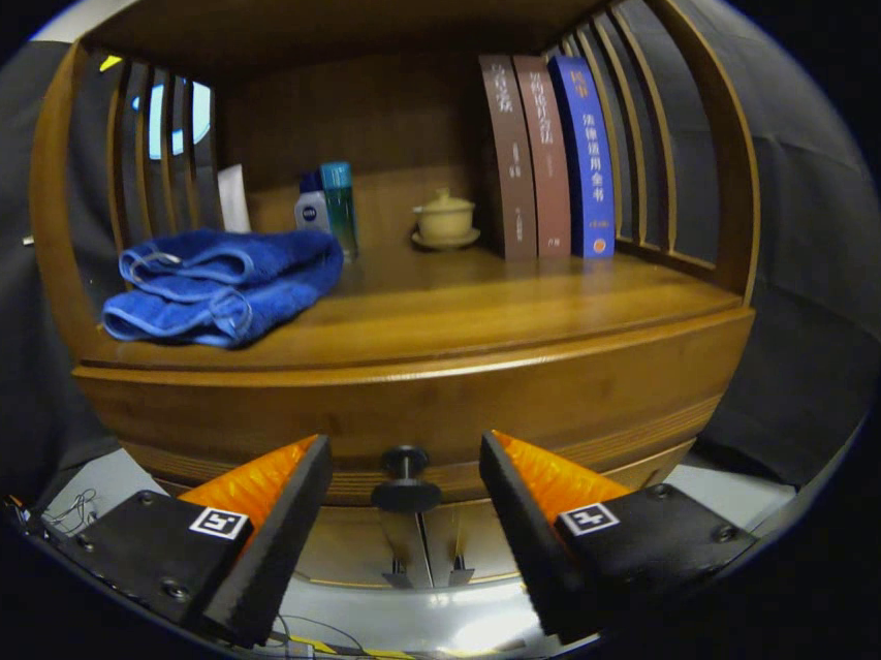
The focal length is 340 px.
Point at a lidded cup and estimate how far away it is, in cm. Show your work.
Pixel: (445, 218)
Edges: (415, 220), (472, 220)
Span in the image = 472 - 415 = 57 px
True span ≈ 7.0 cm
Depth = focal length · true span / span in the image = 340 · 7.0 / 57 = 41.8 cm
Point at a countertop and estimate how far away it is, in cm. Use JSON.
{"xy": [481, 313], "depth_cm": 21.0}
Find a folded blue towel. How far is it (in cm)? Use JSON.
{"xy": [223, 286], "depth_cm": 21.1}
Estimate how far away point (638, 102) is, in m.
0.224
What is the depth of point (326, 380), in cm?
16.0
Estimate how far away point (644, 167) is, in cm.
25.5
